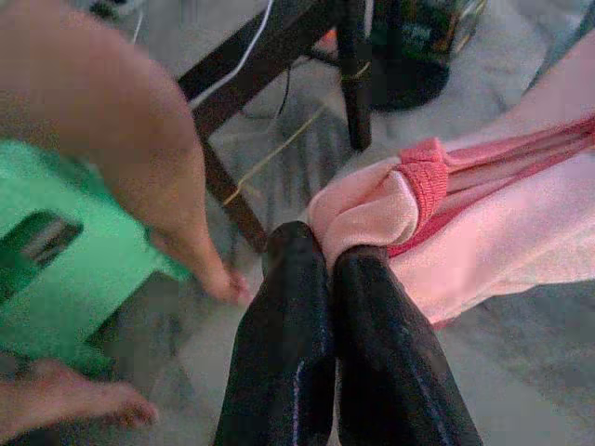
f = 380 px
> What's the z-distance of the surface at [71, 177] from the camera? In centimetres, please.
About 54.0 centimetres from the camera.
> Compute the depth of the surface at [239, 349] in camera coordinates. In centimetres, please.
It's about 6.1 centimetres away.
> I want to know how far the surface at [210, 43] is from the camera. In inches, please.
20.5 inches from the camera.
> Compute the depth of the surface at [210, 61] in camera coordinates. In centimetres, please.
50.4 centimetres from the camera.
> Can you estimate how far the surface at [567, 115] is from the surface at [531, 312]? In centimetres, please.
Estimated: 65.2 centimetres.
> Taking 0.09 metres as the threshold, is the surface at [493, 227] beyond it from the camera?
Yes.
